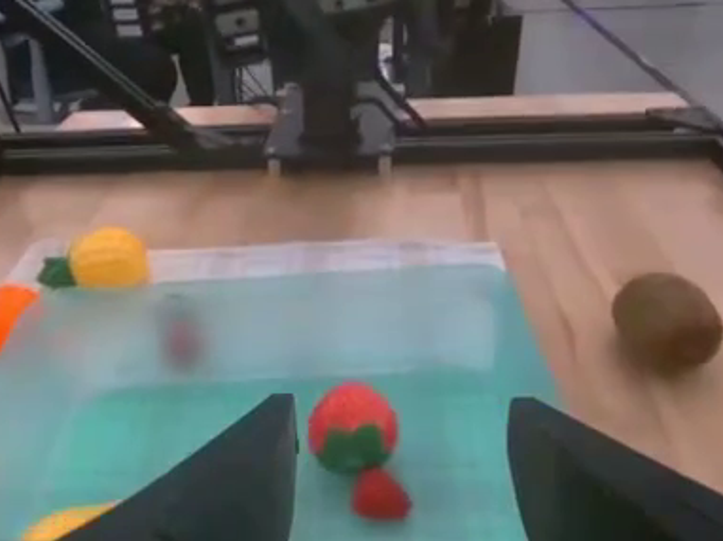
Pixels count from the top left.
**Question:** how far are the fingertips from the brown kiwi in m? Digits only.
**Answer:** 0.290

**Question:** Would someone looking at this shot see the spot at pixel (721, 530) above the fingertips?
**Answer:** no

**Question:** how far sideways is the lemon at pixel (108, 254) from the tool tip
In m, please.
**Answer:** left 0.168

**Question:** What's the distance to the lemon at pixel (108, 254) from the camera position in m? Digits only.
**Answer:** 0.418

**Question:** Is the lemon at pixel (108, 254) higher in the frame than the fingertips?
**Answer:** yes

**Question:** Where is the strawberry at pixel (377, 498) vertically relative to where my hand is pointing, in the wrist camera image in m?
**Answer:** down 0.108

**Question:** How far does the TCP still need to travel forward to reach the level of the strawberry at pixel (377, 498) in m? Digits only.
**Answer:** 0.138

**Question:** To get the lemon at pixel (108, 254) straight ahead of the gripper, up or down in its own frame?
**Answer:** down

